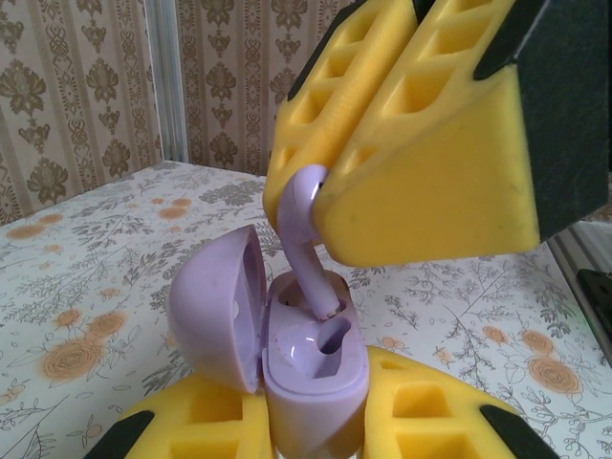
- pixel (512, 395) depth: 29.2cm
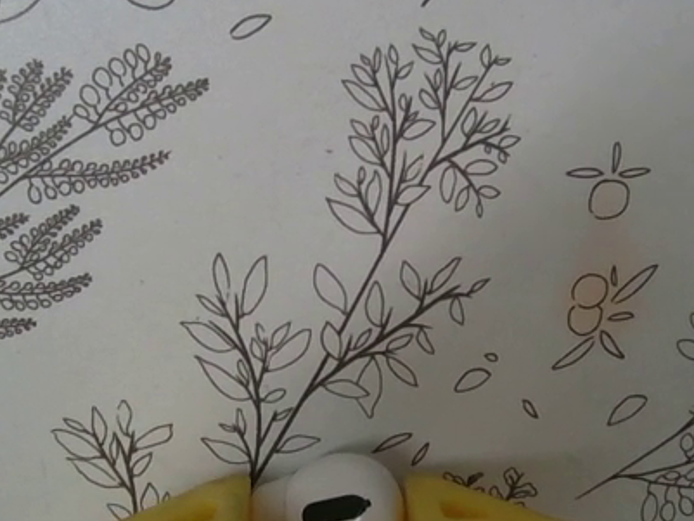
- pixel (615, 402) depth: 9.8cm
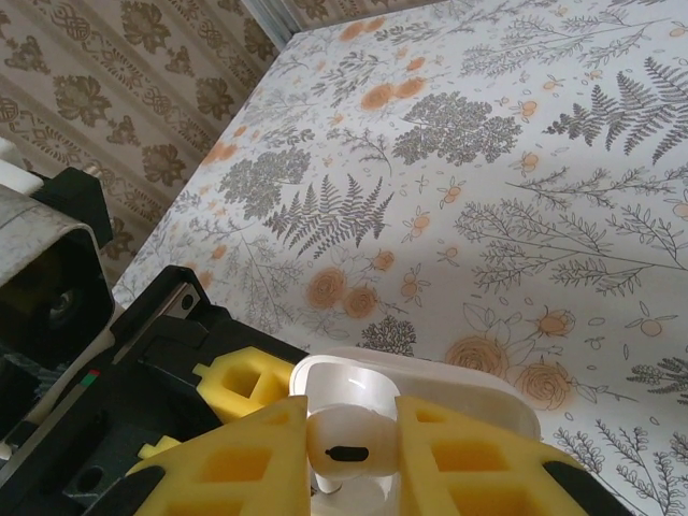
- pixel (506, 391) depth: 9.5cm
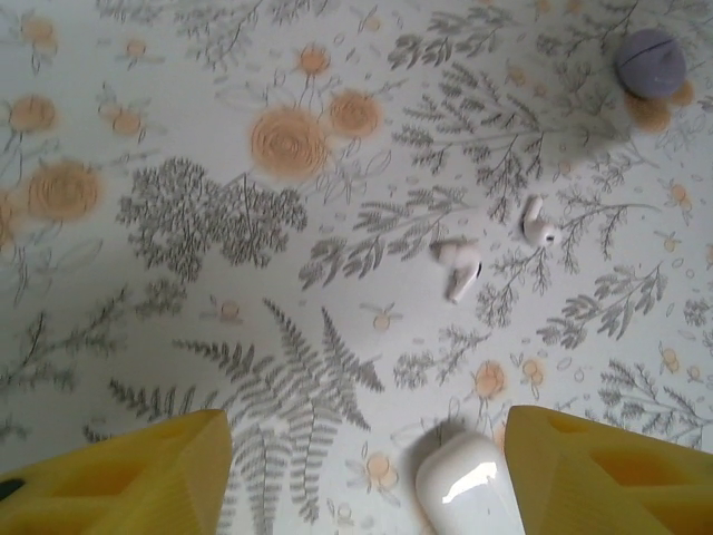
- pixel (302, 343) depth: 20.5cm
